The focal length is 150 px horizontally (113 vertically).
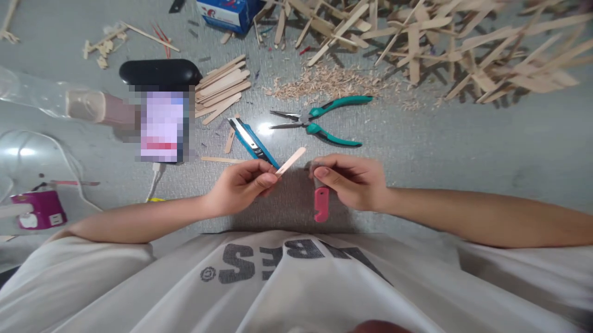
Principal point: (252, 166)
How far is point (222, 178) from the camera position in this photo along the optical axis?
203 millimetres

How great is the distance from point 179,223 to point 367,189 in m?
0.256

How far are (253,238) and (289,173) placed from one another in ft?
0.488

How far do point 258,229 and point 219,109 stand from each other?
0.298 metres

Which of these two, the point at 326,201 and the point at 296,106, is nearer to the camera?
the point at 326,201

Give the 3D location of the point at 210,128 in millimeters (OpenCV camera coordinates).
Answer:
(-75, -90, 263)

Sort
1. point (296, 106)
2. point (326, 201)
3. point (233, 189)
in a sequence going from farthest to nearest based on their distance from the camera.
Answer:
point (296, 106) → point (326, 201) → point (233, 189)

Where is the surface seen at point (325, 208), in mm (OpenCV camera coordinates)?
(108, 84, 224)

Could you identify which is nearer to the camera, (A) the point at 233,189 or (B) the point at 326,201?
(A) the point at 233,189

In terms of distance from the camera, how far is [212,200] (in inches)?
8.00

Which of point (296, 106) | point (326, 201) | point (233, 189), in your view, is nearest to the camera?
point (233, 189)

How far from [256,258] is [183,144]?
258mm

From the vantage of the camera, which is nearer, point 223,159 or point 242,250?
point 242,250

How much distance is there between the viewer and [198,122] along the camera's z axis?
26.5 centimetres

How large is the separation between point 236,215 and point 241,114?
9.63 inches

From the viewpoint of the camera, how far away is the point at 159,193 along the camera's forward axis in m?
0.293

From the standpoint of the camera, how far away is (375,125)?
241 millimetres

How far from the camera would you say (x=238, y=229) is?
0.946 ft

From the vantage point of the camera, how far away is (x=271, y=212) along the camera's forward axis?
0.277 metres

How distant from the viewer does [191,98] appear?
27.5 cm

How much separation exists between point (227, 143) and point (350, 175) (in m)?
0.195

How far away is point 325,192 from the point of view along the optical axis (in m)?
0.208

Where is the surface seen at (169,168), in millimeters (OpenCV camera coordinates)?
(-160, 7, 283)
